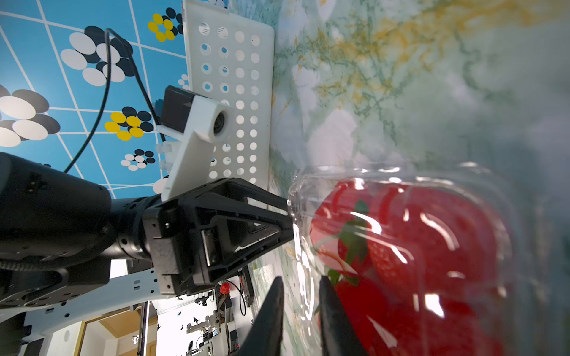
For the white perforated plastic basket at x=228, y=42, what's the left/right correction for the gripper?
Left by 6.2 cm.
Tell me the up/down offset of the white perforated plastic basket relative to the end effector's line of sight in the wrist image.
Up by 10.7 cm.
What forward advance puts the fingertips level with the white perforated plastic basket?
Approximately 14.4 cm.
